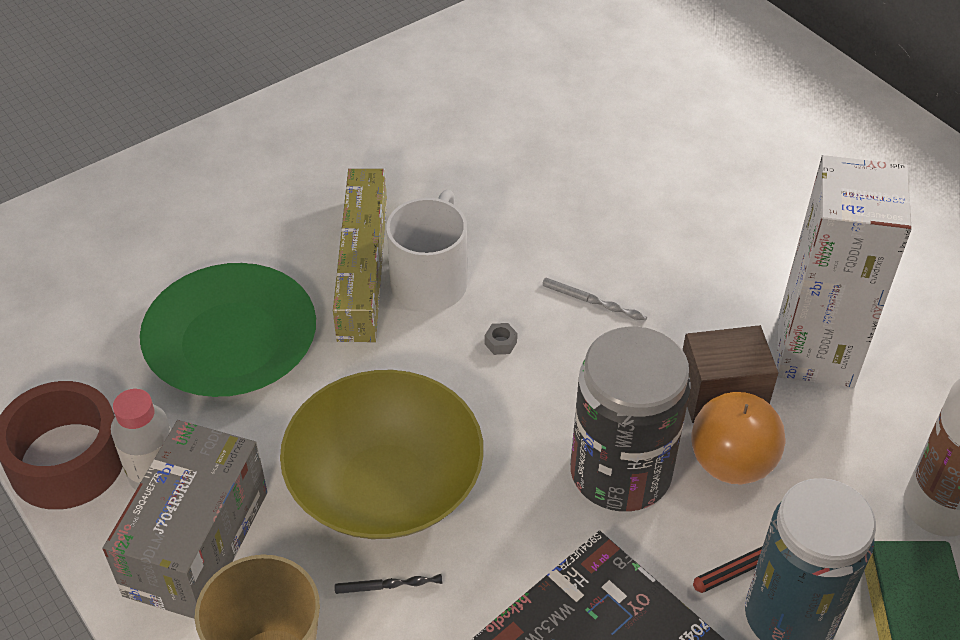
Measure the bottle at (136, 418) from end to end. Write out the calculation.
True size: about 6.3 cm
Opposite edges: (127, 390), (151, 463)
Size in pixels = sqrt((151 - 127)^2 + (463 - 390)^2) = 77 px
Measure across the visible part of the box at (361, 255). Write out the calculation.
True size: about 4.0 cm
Opposite edges: (339, 253), (382, 257)
Size in pixels = sqrt((382 - 339)^2 + (257 - 253)^2) = 43 px
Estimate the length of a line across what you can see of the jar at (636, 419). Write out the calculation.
True size: about 8.2 cm
Opposite edges: (575, 411), (682, 426)
Size in pixels = sqrt((682 - 575)^2 + (426 - 411)^2) = 108 px
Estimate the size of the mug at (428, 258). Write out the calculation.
True size: about 10.4 cm
Opposite edges: (424, 198), (432, 311)
Size in pixels = sqrt((432 - 424)^2 + (311 - 198)^2) = 113 px
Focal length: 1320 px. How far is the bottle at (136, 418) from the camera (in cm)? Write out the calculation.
Distance = focal length * true size / size in pixels = 1320 * 6.3 / 77 = 108.0 cm
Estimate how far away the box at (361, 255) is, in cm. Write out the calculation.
Distance = focal length * true size / size in pixels = 1320 * 4.0 / 43 = 122.8 cm
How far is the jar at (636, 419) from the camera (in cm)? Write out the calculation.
Distance = focal length * true size / size in pixels = 1320 * 8.2 / 108 = 100.2 cm
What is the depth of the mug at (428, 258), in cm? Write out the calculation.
Distance = focal length * true size / size in pixels = 1320 * 10.4 / 113 = 121.5 cm
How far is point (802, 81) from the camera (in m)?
1.44
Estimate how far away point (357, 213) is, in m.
1.24
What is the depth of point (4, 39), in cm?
269.5
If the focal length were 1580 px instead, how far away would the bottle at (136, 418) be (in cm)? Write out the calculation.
Distance = focal length * true size / size in pixels = 1580 * 6.3 / 77 = 129.3 cm
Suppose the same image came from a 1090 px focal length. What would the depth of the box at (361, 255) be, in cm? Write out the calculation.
Distance = focal length * true size / size in pixels = 1090 * 4.0 / 43 = 101.4 cm
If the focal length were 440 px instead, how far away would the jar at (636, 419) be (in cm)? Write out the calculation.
Distance = focal length * true size / size in pixels = 440 * 8.2 / 108 = 33.4 cm
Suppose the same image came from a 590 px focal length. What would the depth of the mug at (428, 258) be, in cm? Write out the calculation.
Distance = focal length * true size / size in pixels = 590 * 10.4 / 113 = 54.3 cm
